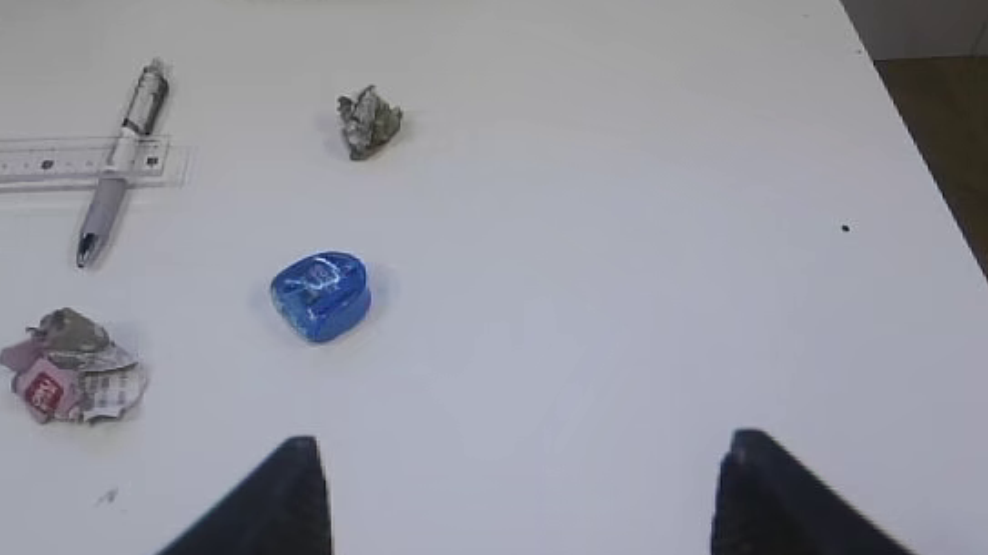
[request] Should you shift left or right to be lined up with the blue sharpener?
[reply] left
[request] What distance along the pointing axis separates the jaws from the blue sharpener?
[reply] 9.9 inches
